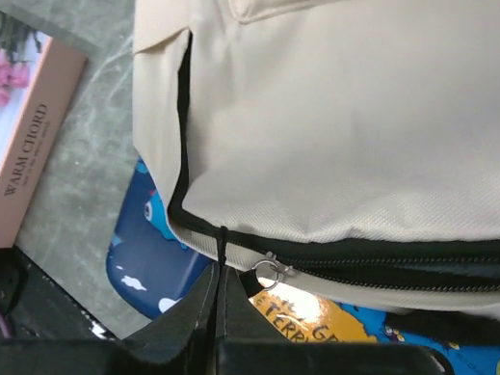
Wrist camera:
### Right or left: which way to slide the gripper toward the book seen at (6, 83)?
Left.

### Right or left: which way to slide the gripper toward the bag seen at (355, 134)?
Right.

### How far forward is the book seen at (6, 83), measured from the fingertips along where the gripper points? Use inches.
9.8 in.

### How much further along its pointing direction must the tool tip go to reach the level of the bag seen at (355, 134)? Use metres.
0.091 m.

